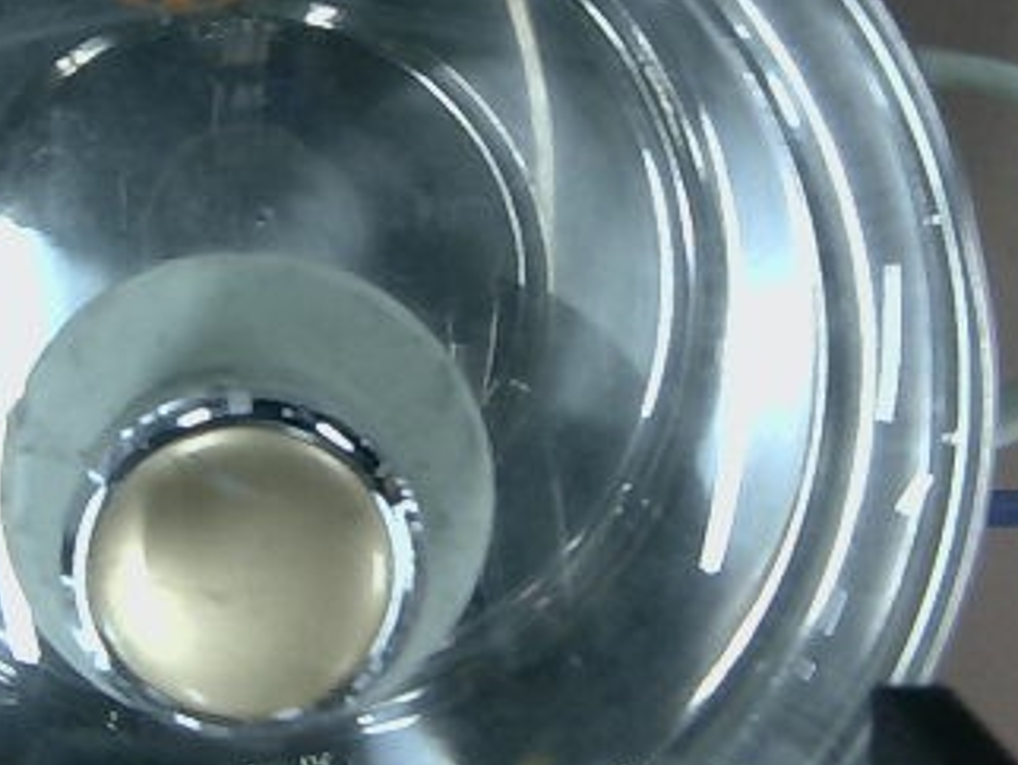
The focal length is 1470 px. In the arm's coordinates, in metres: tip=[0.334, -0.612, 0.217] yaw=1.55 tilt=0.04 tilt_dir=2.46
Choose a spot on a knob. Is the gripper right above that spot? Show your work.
Knob: pixel (245, 570)
Where the gripper would land: (401, 646)
Gap right in the image: about -0.019 m
Gap up in the image: about 0.012 m
Image right, in the arm's axes = (cos(yaw), sin(yaw)) = (cos(1.55), sin(1.55)) = (0.021, 1.000)
Image up, in the arm's axes = (-sin(yaw), cos(yaw)) = (-1.000, 0.021)
Move = gap right * image right + gap up * image up = -0.019 * (0.021, 1.000) + 0.012 * (-1.000, 0.021) = (-0.012, -0.019) m
Target = tip + move = (0.334, -0.612) + (-0.012, -0.019) = (0.322, -0.631) m
Length of the move = sqrt((-0.012)^2 + (-0.019)^2) = 0.022 m
Lined up (within 0.02 m)? 0.022 >= 0.02, so no
